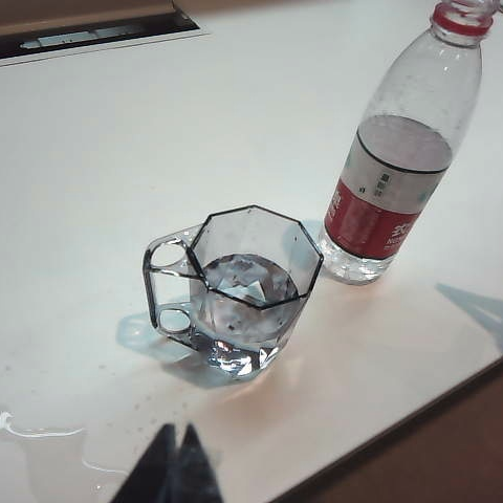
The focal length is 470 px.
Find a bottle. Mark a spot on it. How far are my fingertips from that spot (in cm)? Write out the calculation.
Where the fingertips would meet: at (178, 443), depth: about 9.5 cm
Bottle: at (415, 121), depth: about 30.6 cm
Ahead = object depth - fingertip depth = 30.6 - 9.5 = 21.1 cm
Right of the fingertips: about 13.1 cm
Down from the fingertips: about -12.2 cm
Distance = sqrt(ahead^2 + right^2 + down^2) = sqrt(21.1^2 + 13.1^2 + (-12.2)^2) = 27.7 cm
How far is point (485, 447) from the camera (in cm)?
33.3
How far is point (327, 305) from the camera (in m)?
0.395
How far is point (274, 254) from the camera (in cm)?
32.9
